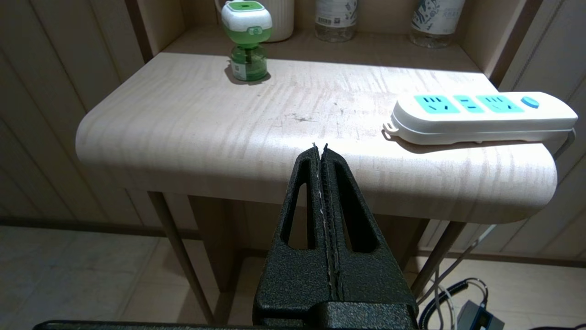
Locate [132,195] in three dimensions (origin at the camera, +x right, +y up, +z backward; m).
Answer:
(-0.549, -0.089, -1.009)

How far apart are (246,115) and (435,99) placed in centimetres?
19.0

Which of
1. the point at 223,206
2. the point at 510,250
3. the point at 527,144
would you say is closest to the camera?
the point at 527,144

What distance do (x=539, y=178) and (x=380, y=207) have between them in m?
0.141

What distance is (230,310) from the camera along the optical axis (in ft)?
3.144

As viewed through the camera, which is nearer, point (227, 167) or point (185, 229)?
point (227, 167)

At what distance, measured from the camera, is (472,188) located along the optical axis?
0.266m

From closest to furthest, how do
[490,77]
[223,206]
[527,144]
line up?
1. [527,144]
2. [490,77]
3. [223,206]

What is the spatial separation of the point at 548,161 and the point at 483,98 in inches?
3.14

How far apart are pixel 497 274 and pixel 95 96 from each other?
140.2 centimetres

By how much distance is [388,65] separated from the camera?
1.387ft

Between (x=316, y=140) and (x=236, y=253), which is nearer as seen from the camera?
(x=316, y=140)

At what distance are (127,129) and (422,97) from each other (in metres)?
0.297

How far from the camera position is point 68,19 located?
647 mm

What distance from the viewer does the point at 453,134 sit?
0.882ft

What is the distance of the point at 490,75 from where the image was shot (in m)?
0.396

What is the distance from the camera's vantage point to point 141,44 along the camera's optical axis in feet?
1.536

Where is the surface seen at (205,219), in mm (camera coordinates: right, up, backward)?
(-225, -129, -760)

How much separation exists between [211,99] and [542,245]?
1174 millimetres

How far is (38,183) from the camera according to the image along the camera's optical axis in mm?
1017

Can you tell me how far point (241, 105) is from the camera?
0.338 metres

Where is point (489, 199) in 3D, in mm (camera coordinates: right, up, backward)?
(177, -27, -266)

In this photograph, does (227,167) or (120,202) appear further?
(120,202)
